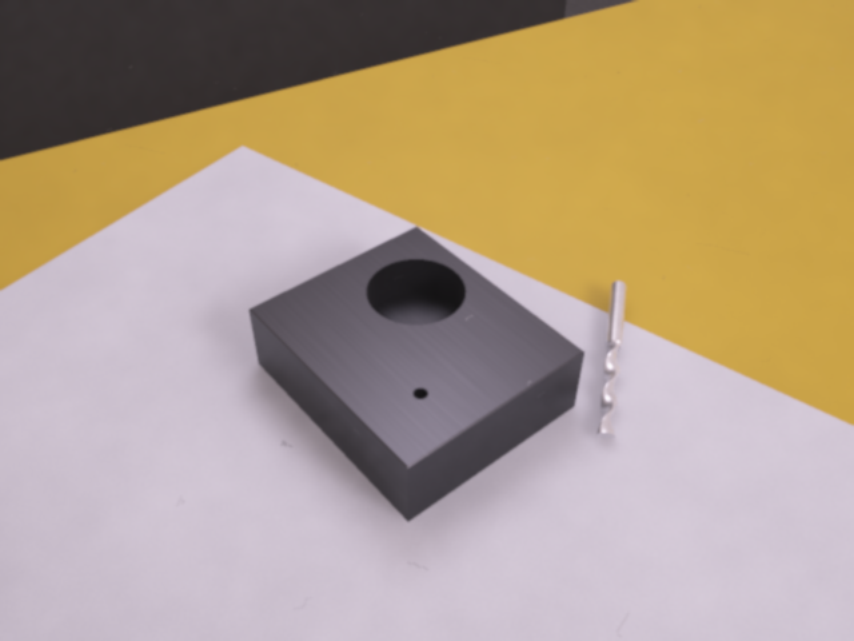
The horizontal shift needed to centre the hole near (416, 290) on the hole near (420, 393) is 0.045 m.
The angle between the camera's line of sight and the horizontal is 43 deg.
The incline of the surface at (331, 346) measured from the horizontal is 0 deg.
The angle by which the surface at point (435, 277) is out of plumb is 0 deg.
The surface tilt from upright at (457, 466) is 0 deg.
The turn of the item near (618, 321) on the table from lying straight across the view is 78 deg.
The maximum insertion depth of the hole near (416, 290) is 0.015 m.
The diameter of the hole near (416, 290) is 0.032 m.
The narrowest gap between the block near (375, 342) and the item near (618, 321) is 0.008 m.
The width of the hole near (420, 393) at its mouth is 0.004 m.
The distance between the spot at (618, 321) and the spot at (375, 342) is 0.090 m.
